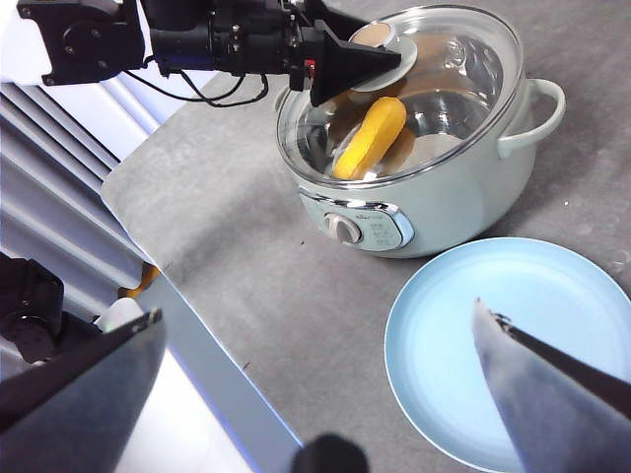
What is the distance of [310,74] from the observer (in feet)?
1.21

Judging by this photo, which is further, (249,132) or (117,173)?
(117,173)

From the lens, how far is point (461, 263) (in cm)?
43.0

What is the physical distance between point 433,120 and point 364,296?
0.733 feet

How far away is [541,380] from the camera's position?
10.0 cm

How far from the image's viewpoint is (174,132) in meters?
0.83

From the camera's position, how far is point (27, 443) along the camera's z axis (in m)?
0.07

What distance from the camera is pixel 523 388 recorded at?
107mm

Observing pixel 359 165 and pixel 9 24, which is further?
pixel 359 165

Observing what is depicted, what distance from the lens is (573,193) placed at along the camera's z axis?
0.44 metres

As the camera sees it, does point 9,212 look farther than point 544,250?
Yes

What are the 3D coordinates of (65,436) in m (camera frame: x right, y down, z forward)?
(-0.049, 0.039, 0.085)

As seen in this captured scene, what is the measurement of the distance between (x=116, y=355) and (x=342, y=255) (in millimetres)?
417

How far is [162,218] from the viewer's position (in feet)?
2.26

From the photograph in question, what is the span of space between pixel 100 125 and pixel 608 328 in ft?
4.82

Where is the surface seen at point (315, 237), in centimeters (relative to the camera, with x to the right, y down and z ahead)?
(-0.9, 0.4, 54.4)

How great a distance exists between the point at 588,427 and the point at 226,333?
18.32 inches
